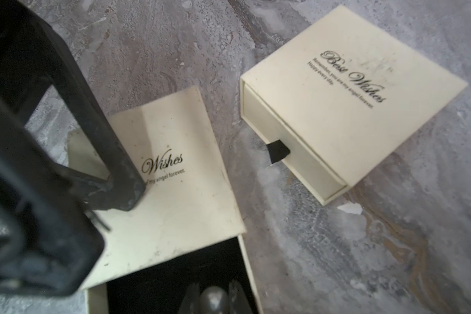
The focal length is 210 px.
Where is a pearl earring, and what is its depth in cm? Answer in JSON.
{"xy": [214, 304], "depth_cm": 7.9}
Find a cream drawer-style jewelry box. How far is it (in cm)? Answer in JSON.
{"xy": [174, 186], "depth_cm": 10.1}
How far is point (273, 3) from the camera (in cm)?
18.8
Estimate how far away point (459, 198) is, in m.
0.118
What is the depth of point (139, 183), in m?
0.094
